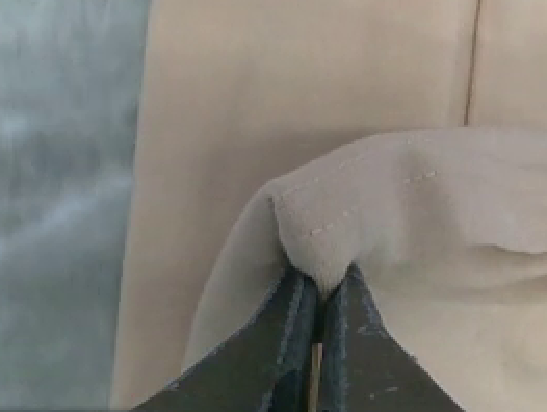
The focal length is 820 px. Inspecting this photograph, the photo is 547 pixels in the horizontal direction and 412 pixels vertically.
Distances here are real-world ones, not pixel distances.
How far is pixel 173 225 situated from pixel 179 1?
64mm

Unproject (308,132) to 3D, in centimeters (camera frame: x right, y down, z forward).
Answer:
(1.1, -2.3, 25.1)

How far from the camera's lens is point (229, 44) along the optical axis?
0.777 ft

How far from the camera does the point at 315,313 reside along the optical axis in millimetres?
120

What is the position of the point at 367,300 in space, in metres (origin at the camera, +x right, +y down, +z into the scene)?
(0.014, 0.014, 0.121)

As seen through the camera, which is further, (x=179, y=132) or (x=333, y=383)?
(x=179, y=132)

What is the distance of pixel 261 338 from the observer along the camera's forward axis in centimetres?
10.5

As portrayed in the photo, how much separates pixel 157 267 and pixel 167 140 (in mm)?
37

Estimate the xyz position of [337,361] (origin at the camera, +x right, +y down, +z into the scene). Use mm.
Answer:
(8, 18, 96)

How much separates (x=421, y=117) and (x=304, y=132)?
0.040 m

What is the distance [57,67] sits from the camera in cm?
22.0

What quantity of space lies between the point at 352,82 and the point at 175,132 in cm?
5.8

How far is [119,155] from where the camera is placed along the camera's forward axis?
230 millimetres

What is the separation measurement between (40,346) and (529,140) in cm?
14.3

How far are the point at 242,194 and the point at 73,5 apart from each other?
7.1 centimetres

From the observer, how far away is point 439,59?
0.855 feet

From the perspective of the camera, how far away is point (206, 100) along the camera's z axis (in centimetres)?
23.7

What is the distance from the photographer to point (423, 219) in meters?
0.155

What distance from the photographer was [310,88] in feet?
0.816

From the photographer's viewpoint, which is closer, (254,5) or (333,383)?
(333,383)
